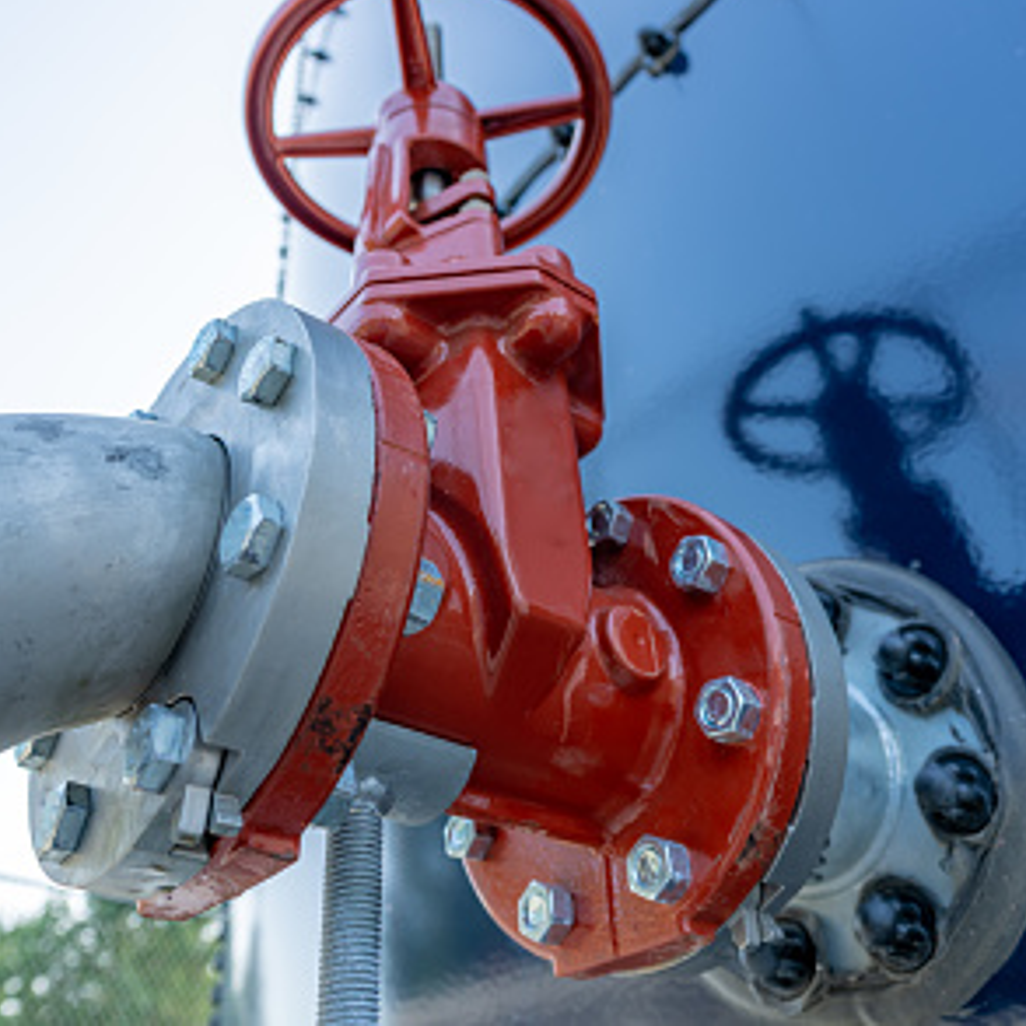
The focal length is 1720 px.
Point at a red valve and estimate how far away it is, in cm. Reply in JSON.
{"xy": [520, 548], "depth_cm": 90.2}
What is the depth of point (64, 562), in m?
0.745
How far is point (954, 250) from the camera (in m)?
1.142
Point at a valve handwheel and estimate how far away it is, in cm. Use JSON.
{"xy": [425, 75], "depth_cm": 115.8}
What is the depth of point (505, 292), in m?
0.972
